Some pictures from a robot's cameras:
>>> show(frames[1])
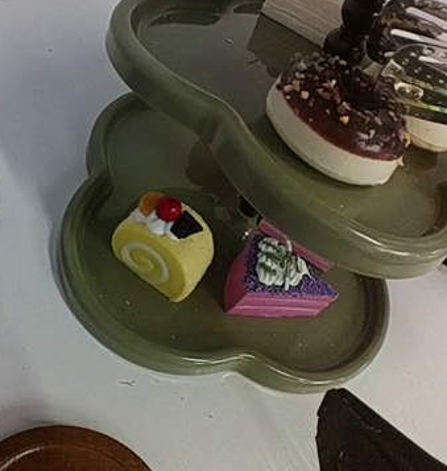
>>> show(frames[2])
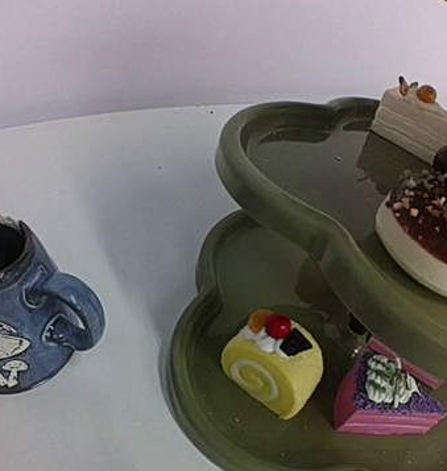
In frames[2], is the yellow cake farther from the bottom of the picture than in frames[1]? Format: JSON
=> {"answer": "no"}
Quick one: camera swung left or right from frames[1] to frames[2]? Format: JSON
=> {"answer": "left"}
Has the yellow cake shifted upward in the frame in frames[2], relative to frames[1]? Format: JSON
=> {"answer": "no"}
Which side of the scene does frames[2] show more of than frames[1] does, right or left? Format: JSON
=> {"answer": "left"}
